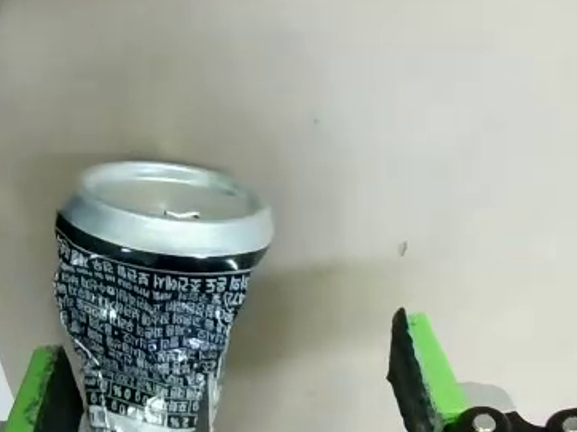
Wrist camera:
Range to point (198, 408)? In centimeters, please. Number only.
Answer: 13.8
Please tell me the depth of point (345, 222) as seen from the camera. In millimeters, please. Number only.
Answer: 170
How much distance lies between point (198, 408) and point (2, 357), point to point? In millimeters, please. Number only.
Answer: 77
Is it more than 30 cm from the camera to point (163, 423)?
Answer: No.
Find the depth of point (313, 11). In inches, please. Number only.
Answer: 6.0
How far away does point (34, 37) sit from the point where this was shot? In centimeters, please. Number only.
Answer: 14.3
